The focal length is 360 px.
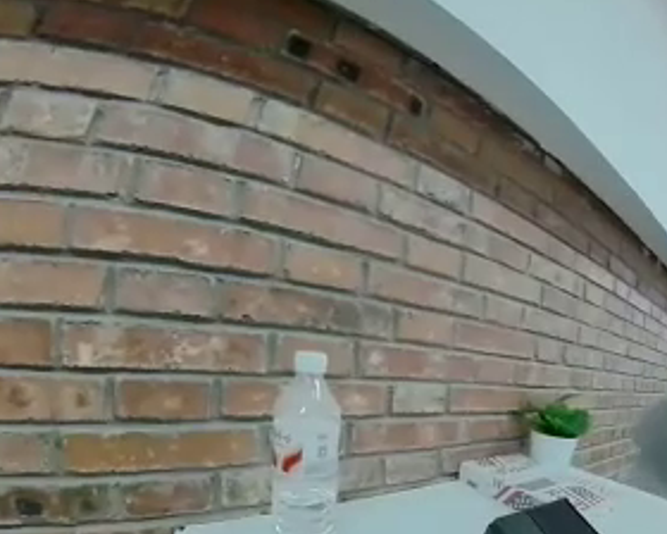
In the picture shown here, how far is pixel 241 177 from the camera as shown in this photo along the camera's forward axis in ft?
1.591

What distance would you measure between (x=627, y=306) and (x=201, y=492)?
3.921 feet

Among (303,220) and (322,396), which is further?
(303,220)

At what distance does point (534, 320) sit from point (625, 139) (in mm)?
464

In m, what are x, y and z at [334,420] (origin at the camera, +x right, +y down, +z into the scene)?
(-0.005, 0.153, 0.355)

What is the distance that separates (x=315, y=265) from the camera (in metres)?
0.510

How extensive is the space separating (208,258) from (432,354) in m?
0.355

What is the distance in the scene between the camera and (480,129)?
0.655 meters

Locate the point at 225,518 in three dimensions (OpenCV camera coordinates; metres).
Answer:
(-0.164, 0.304, 0.410)

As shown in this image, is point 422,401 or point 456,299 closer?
point 422,401

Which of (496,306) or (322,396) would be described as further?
(496,306)

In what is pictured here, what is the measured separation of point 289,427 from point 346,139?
39.5 cm

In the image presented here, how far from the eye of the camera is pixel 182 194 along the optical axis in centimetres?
45.6

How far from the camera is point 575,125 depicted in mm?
565

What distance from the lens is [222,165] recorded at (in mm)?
477

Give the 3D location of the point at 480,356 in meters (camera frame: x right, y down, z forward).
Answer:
(0.262, 0.155, 0.611)

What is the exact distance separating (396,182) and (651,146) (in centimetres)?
71.8

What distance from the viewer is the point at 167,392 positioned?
41.8 cm

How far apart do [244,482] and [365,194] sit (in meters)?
0.425

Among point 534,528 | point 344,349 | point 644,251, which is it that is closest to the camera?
point 534,528

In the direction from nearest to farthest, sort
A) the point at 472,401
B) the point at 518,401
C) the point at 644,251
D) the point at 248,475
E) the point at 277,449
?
the point at 277,449
the point at 248,475
the point at 472,401
the point at 518,401
the point at 644,251

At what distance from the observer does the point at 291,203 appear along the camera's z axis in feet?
1.661

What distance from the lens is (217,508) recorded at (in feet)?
1.347
